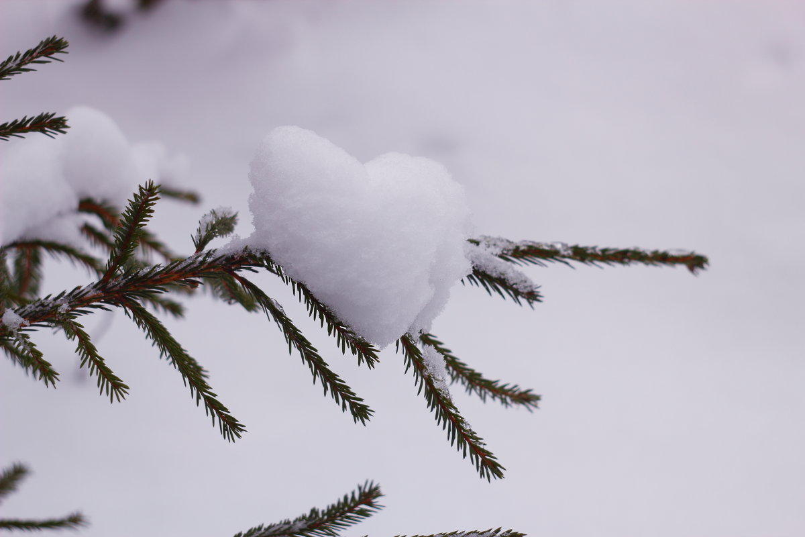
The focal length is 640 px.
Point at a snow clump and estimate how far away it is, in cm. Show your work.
Position in the image: (361, 229)
Edge pixels: (253, 160), (449, 289)
Size in the image = √((449 − 253)² + (289 − 160)²) = 235 px
Physical size ≈ 11.8 cm
Depth = focal length × physical size / size in the image = 640 × 11.8 / 235 = 32.1 cm
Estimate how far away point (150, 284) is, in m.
0.342
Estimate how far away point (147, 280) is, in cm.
34.3
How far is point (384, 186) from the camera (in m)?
0.331
